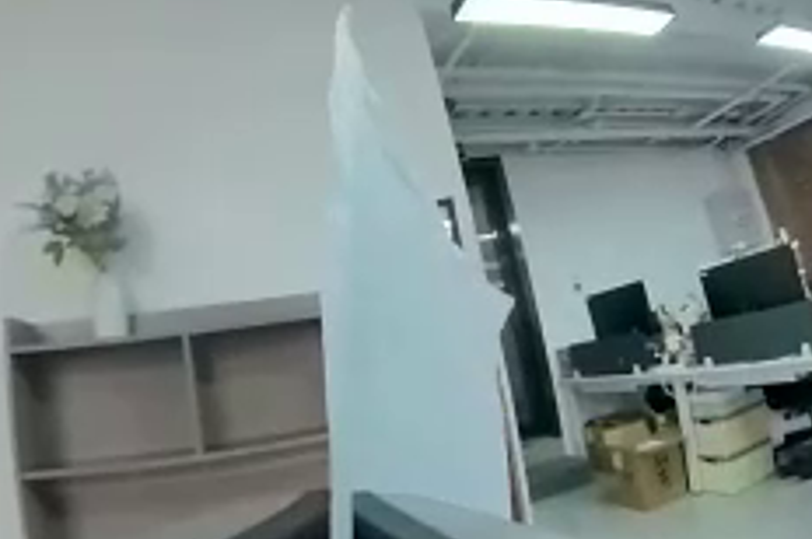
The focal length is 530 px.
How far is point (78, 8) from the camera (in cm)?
117.6
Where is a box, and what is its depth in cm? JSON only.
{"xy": [649, 470], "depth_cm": 298.6}
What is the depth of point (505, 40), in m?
3.250
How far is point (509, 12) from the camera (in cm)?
223.1
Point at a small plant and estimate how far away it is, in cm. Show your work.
Position in the image: (78, 211)
Edges: (34, 223), (122, 216)
Apparent size = √((122 - 34)² + (223 - 216)²) = 88 px
Actual size ≈ 15.6 cm
Depth = focal length · actual size / apparent size = 530 · 15.6 / 88 = 94.0 cm
